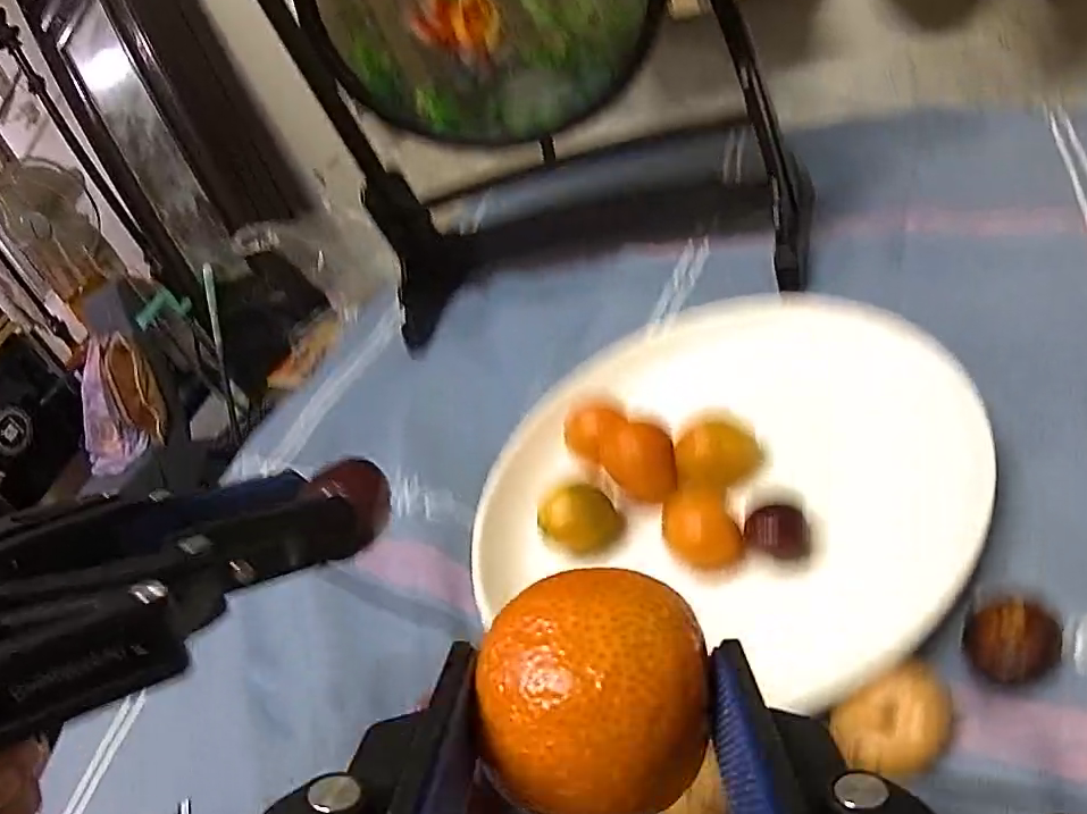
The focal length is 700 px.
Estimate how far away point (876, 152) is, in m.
0.512
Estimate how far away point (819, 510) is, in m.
0.318
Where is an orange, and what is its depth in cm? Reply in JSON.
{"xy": [594, 656], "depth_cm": 10.4}
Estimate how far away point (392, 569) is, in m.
0.415
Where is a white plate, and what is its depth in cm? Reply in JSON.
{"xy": [871, 426], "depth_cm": 33.2}
